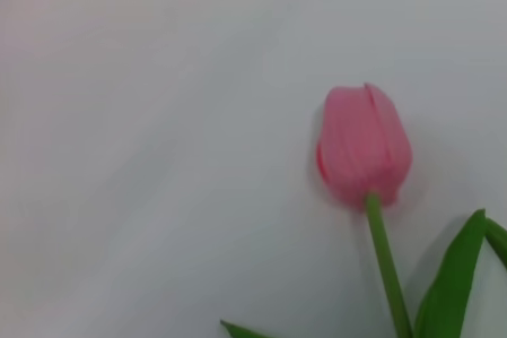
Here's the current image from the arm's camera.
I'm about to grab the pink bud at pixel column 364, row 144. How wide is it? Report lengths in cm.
3.2 cm
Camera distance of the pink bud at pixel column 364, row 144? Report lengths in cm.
24.0 cm
